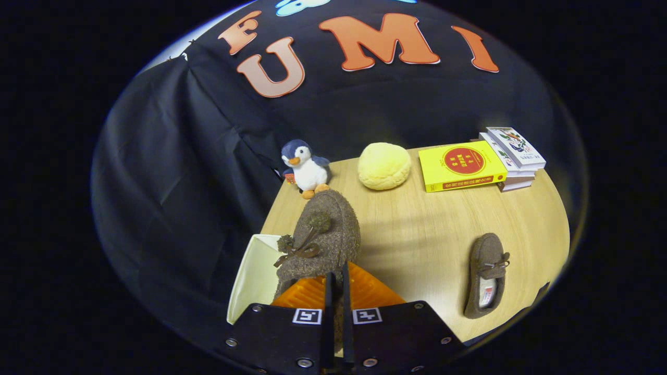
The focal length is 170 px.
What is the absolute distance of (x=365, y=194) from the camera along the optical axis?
1.746 feet

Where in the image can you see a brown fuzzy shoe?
[323, 237]

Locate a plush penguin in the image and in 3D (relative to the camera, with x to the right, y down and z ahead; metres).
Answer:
(306, 167), at (-0.112, -0.105, 0.580)

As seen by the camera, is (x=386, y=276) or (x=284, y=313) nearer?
(x=284, y=313)

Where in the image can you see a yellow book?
(461,166)

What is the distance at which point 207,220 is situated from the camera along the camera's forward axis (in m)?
0.663

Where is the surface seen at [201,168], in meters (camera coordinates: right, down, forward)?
(-0.703, -0.153, 0.666)

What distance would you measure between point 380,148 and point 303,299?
1.559 ft

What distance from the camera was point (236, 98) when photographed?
619 millimetres

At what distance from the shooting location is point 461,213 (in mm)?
360

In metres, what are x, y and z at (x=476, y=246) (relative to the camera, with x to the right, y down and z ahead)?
(0.321, 0.140, 0.284)

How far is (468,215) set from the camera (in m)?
0.348

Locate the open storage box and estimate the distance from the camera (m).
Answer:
(255, 270), 0.316 m

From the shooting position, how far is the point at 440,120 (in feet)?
1.716

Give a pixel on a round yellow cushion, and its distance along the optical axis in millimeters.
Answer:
(385, 166), 451 millimeters

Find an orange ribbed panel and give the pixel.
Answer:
(365,291)

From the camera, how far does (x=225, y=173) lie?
805 mm

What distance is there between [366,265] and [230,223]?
78.9cm

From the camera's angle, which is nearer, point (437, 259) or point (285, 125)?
point (437, 259)

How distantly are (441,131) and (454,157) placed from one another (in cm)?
21.7

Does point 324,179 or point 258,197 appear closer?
point 324,179

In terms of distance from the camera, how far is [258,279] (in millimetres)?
317

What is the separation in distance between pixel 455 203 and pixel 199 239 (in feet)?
3.352
